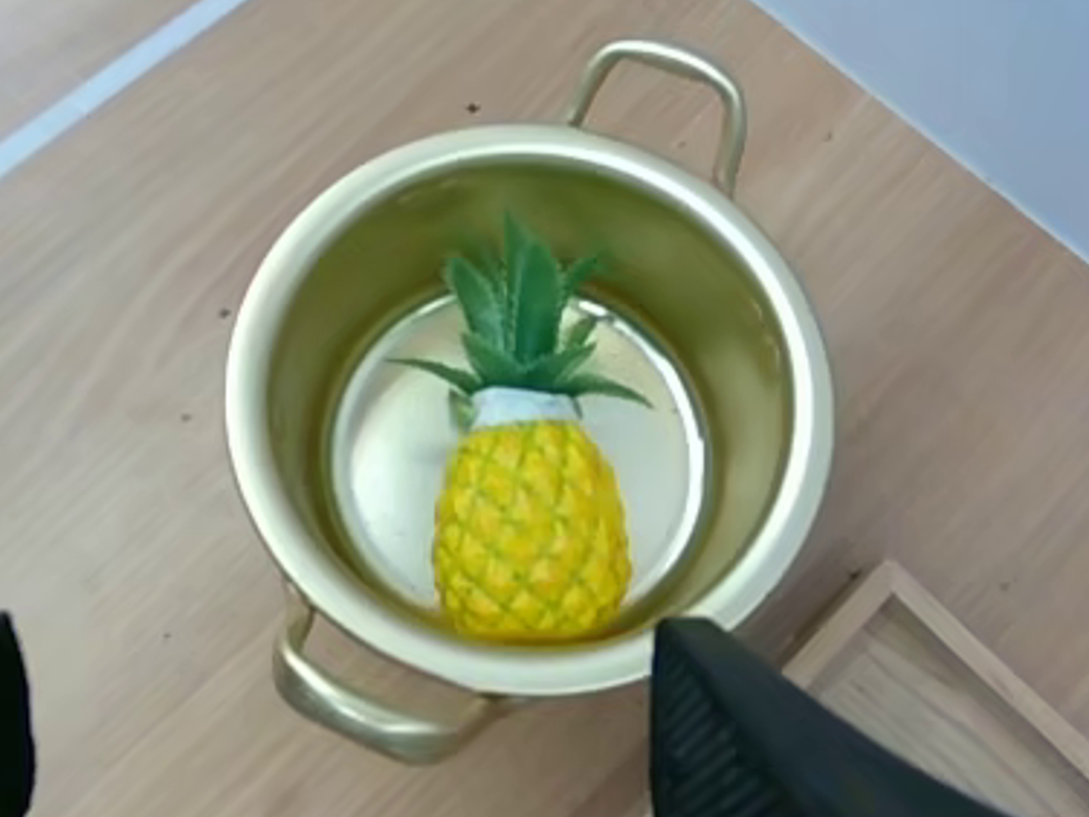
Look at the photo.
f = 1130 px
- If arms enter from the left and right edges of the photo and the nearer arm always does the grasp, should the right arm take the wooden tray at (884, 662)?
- yes
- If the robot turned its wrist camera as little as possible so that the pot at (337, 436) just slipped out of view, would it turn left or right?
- right
